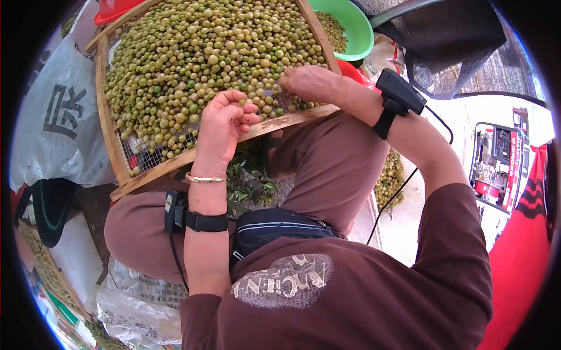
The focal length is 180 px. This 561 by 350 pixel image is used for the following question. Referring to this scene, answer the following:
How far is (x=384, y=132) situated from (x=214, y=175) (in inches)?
9.71

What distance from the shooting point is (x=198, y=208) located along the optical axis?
0.225 meters

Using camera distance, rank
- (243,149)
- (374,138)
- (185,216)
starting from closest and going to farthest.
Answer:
(185,216) < (374,138) < (243,149)

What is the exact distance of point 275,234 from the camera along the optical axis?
0.981ft

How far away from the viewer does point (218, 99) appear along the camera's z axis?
23.6 centimetres

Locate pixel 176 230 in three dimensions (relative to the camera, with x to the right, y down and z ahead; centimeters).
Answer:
(-16.6, 7.2, 23.0)

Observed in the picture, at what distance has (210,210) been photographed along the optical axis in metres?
0.232

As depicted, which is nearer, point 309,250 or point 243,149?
point 309,250

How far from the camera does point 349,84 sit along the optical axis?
0.232 metres

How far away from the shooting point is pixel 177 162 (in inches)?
11.29

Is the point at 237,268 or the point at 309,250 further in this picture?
the point at 237,268

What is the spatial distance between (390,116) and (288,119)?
185 millimetres

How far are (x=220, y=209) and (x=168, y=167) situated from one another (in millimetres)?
148

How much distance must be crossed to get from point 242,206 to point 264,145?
0.242m

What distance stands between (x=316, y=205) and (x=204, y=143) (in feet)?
0.766

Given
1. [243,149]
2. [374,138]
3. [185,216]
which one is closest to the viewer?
[185,216]

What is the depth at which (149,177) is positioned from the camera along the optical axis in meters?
0.284

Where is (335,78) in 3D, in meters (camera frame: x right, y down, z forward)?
(0.079, -0.166, 0.240)

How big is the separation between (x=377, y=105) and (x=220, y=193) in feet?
0.844

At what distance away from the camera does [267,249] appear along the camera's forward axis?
0.952 feet

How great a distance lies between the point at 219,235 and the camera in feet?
0.836

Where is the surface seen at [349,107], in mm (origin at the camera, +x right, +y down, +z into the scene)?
(96, -114, 240)
